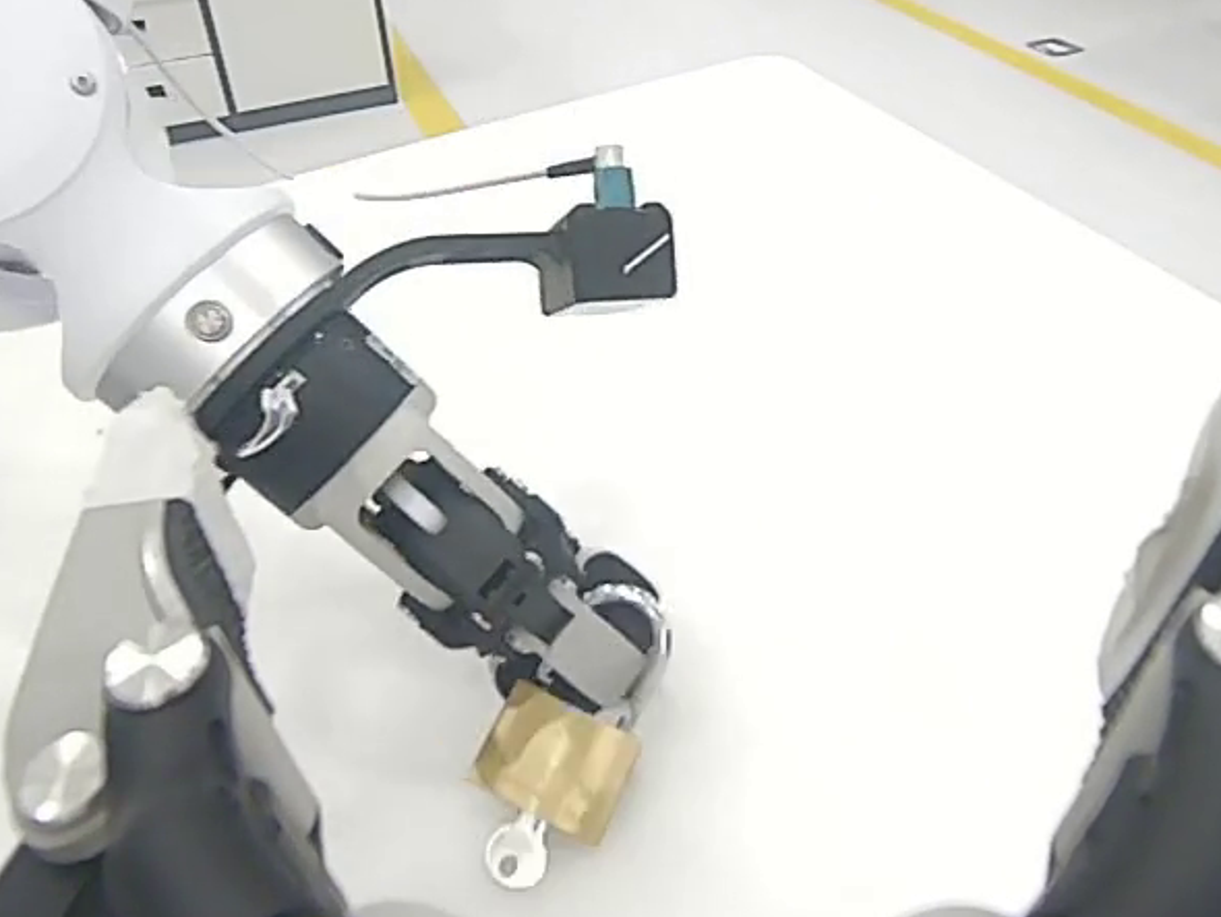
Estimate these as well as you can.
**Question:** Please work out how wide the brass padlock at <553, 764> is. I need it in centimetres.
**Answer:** Just about 4.5 cm.

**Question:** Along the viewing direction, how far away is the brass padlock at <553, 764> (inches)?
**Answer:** 11.8 in or so.

